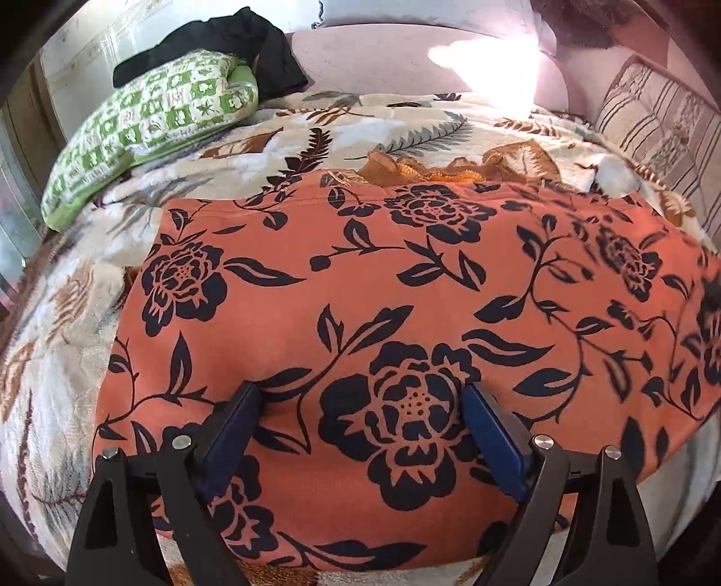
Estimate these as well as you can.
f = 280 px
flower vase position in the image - Flower vase not found
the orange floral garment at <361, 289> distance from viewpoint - 133 mm
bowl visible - Nope
